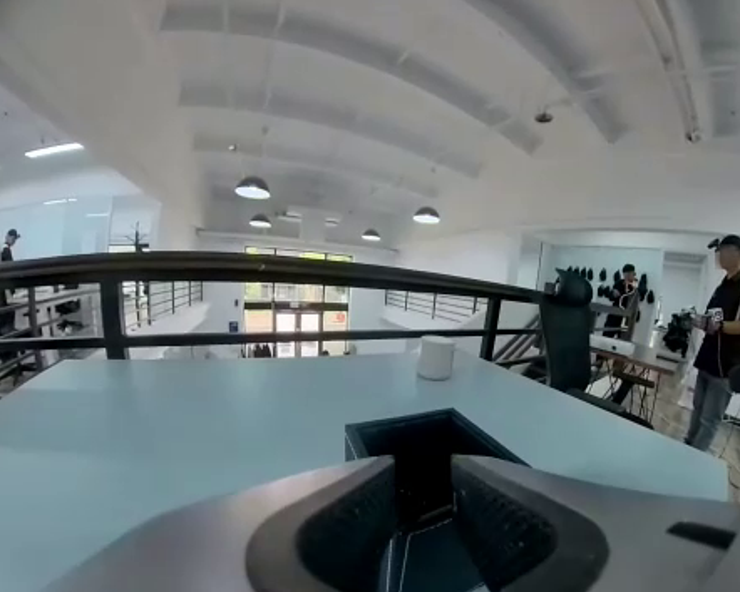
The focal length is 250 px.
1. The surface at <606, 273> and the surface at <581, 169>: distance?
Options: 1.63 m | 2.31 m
2.31 m
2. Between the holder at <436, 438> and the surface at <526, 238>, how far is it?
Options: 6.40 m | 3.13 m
6.40 m
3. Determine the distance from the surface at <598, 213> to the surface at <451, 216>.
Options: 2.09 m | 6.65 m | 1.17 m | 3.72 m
3.72 m
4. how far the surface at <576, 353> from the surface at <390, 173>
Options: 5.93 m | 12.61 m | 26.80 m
5.93 m
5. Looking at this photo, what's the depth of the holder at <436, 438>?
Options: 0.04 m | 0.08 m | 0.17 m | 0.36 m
0.17 m
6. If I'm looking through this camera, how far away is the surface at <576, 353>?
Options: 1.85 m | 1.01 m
1.01 m
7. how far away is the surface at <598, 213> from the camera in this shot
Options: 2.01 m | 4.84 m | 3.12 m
3.12 m
